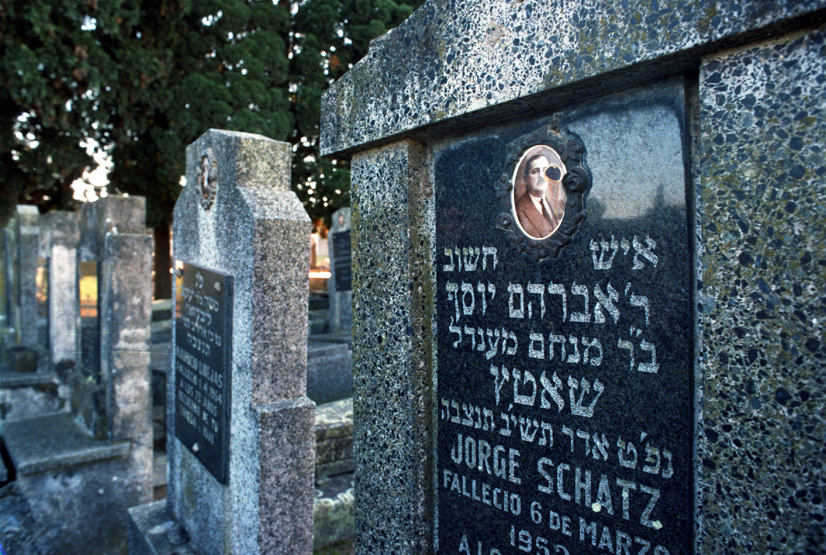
Operator: For the small plaque on distant grave seen at <203, 365> and the granite headstone seen at <340, 274>, which is farther from the camera?
Robot: Probably the granite headstone.
Operator: Between the two, the granite headstone seen at <340, 274> and the small plaque on distant grave seen at <203, 365>, which is the larger?
Robot: Larger one: the granite headstone.
